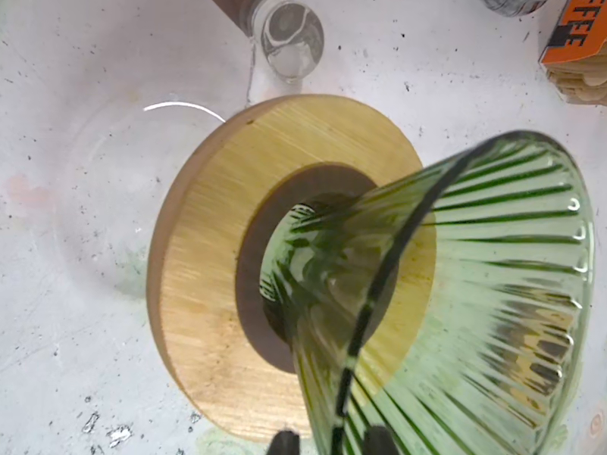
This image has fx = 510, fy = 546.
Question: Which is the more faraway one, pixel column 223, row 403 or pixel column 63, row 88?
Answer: Pixel column 63, row 88

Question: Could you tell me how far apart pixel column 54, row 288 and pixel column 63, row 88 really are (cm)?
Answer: 8.2 centimetres

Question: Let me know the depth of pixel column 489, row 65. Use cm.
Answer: 36.3 centimetres

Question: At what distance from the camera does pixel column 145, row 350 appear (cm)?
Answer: 26.3 centimetres

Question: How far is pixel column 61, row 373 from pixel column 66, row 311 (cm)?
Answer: 2.7 centimetres

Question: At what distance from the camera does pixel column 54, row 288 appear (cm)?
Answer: 23.5 centimetres

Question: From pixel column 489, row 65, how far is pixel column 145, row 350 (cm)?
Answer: 29.1 centimetres

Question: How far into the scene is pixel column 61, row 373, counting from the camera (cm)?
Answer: 24.4 centimetres

